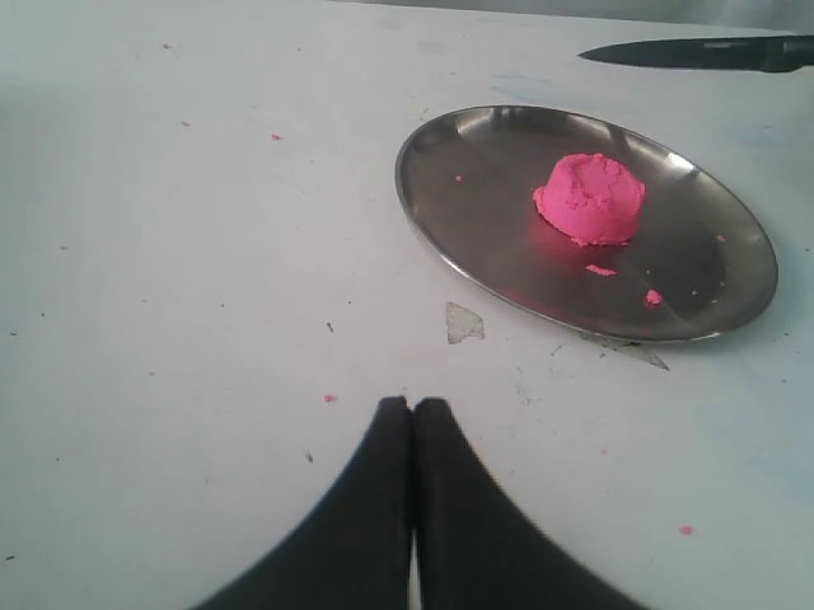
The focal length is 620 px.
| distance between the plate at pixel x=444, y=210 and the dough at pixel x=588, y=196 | 3.7 inches |
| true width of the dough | 2.7 inches |
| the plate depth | 16.2 inches |
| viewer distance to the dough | 16.1 inches |
